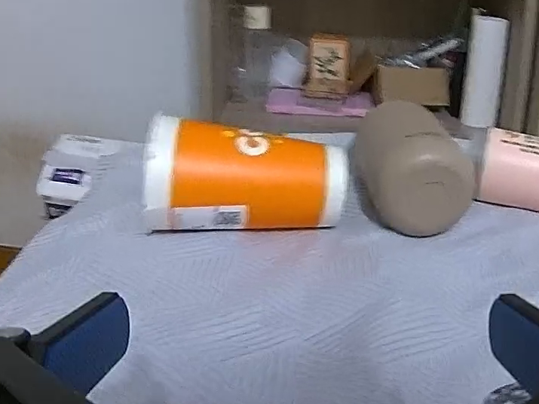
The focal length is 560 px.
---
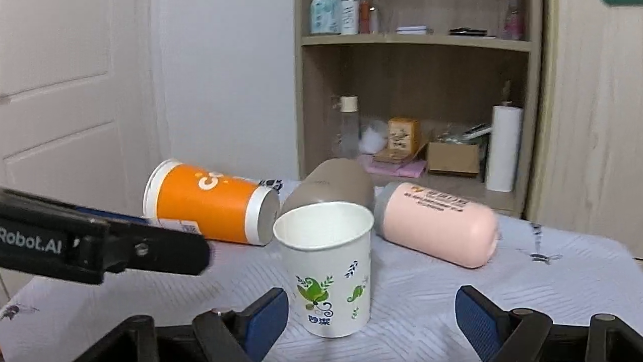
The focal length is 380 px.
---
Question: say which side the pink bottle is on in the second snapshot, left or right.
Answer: right

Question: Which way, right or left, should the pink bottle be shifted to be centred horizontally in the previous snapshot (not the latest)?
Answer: left

